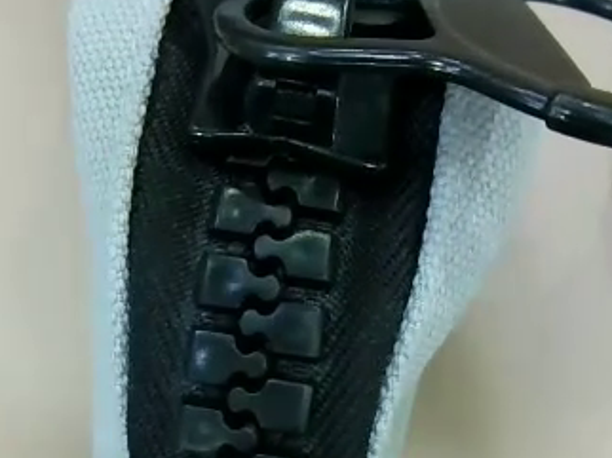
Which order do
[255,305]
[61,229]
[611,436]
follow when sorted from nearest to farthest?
[255,305] < [61,229] < [611,436]

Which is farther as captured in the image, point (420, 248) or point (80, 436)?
point (80, 436)

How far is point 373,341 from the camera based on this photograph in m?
0.08

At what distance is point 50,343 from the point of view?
164mm

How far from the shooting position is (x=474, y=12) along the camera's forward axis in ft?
0.27

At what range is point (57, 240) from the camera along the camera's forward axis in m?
0.16

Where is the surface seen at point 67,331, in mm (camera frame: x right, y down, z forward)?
(-59, 25, 163)

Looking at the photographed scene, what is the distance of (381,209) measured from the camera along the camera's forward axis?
0.264 ft

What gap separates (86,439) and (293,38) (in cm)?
13.6

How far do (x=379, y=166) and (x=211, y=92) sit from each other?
21mm

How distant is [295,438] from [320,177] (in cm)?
3.1

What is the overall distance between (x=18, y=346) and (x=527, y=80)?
0.14 meters

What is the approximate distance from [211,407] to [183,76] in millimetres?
40

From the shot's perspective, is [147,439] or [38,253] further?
[38,253]

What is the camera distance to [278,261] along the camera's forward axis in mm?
79

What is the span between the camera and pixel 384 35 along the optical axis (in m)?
0.08

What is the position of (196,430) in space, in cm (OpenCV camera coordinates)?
(-1.3, 2.4, 8.0)

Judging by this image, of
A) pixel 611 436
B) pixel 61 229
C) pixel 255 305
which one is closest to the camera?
pixel 255 305

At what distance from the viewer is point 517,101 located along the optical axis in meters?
0.07

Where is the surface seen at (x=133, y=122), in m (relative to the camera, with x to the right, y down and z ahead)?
(-0.020, -0.013, 0.080)

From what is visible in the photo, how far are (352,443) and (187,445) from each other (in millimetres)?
20

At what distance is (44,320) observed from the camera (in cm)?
16.2

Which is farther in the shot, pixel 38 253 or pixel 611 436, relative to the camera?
pixel 611 436
